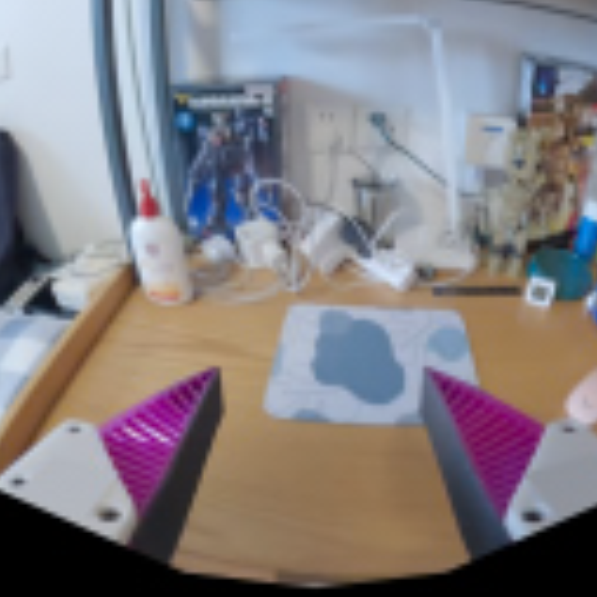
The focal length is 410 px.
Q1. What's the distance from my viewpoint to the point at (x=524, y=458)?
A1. 3.6 inches

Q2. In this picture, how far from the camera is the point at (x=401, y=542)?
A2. 13.3 inches

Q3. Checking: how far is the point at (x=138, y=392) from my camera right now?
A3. 20.2 inches

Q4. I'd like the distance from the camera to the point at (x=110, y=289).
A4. 24.8 inches

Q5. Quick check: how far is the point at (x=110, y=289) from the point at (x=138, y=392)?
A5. 8.1 inches

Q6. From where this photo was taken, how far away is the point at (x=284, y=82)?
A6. 24.8 inches

